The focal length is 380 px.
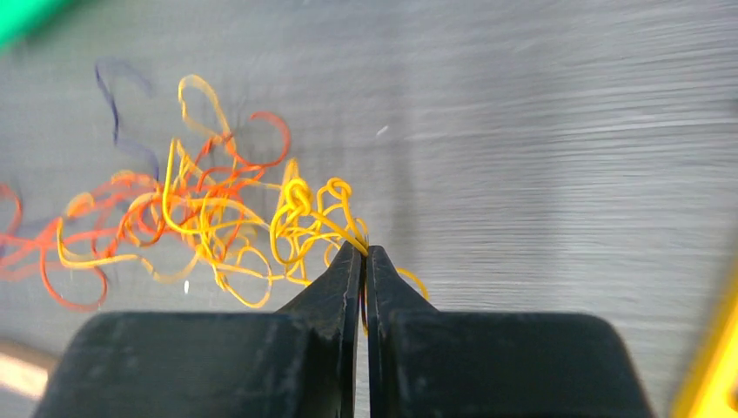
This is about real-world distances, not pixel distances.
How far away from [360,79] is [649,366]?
223 millimetres

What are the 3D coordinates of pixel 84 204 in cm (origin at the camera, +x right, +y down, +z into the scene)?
(-21.1, -0.4, 27.4)

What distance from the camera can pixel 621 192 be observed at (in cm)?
19.3

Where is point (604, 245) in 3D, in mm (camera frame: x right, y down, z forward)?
(123, 18, 198)

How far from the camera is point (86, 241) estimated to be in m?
0.277

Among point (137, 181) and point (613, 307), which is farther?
point (137, 181)

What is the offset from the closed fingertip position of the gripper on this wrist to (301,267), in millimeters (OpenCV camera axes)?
(-41, 19, 88)

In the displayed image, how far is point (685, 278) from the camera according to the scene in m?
0.191

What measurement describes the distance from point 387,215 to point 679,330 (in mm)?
164

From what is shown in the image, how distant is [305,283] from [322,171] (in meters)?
0.072

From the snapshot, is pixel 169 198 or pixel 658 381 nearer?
pixel 658 381

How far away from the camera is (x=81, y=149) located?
0.270m

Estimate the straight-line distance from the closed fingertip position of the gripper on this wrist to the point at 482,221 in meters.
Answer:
0.090

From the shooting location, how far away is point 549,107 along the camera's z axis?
0.197 m

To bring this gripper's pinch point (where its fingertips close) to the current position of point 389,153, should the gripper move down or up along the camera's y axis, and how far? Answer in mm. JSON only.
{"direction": "up", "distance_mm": 50}

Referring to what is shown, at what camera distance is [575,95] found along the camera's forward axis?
0.194 meters

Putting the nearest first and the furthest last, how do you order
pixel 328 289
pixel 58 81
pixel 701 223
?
pixel 328 289, pixel 701 223, pixel 58 81

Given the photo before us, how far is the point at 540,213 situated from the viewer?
0.667 feet

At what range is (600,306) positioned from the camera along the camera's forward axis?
201 millimetres

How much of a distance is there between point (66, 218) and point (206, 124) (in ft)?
0.460

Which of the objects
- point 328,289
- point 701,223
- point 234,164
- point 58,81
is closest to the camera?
point 328,289

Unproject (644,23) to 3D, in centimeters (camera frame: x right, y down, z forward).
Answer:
(13.5, -9.2, 18.4)

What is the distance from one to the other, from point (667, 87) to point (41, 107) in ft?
1.312

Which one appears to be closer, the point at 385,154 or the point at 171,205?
the point at 385,154

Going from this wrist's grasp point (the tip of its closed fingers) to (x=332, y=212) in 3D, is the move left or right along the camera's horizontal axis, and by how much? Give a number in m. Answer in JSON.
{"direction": "left", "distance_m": 0.020}

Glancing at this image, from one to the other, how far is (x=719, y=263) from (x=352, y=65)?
0.218m

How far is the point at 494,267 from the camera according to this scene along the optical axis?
0.212 metres
